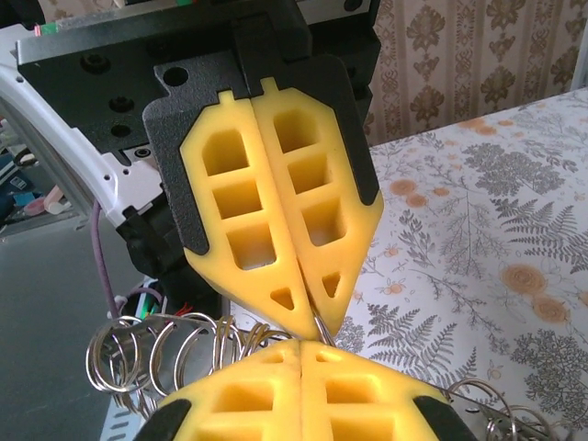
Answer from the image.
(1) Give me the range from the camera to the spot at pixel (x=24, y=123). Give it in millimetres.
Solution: approximately 598 mm
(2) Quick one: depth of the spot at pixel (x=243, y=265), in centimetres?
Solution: approximately 9.4 cm
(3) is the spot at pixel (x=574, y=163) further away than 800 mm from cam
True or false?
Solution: false
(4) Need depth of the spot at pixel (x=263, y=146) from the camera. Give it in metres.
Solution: approximately 0.087 m
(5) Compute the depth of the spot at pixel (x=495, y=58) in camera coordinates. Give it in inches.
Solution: approximately 26.2 in
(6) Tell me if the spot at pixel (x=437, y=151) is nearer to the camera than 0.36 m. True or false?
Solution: false
